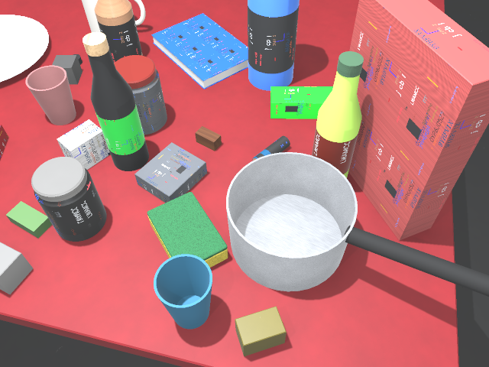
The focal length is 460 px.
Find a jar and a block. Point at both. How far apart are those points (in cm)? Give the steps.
Jar: at (144, 90), depth ≈ 73.0 cm
Block: at (208, 138), depth ≈ 76.9 cm
Offset in the image plane ≈ 12.2 cm
Depth offset = 76.9 - 73.0 = 3.9 cm
Straight-line distance = √(offset in the image plane² + depth offset²) = √(12.2² + 3.9²) = 12.8 cm
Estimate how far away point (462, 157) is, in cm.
54.7
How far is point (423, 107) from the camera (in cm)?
52.0
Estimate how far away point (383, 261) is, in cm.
64.5
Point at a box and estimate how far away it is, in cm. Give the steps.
Location: (171, 173)
Edges: (149, 192), (193, 155)
Size in the image = √((193 - 149)² + (192 - 155)²) = 57 px
Actual size ≈ 9.1 cm
Depth = focal length × actual size / size in the image = 460 × 9.1 / 57 = 73.4 cm
